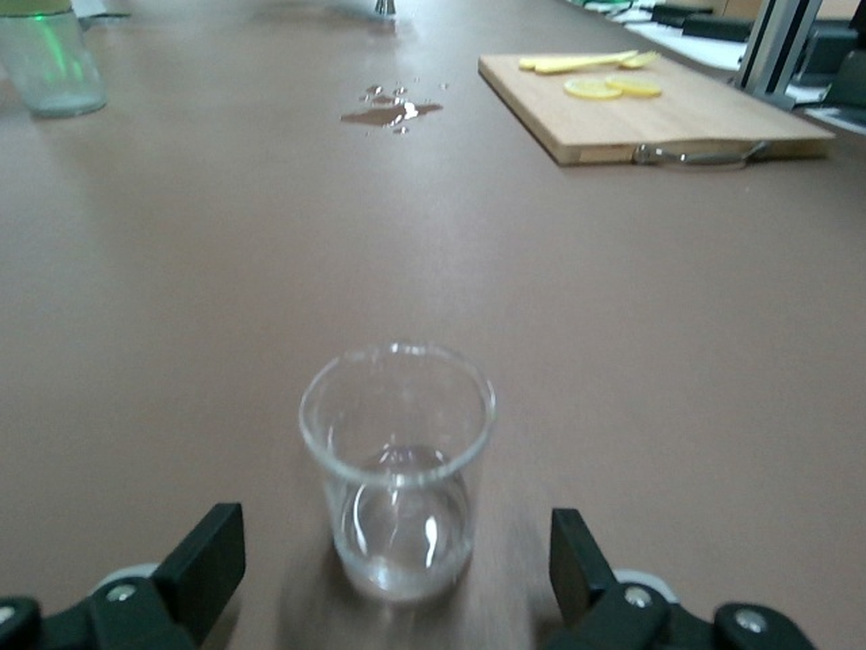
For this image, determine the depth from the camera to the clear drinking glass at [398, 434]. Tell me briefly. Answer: Roughly 19.8 cm.
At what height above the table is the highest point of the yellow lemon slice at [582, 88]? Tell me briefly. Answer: Its top is 2.2 cm up.
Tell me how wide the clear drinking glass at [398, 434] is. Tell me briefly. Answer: Around 5.4 cm, I'd say.
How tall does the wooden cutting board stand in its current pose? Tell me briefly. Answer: Its top is 1.8 cm up.
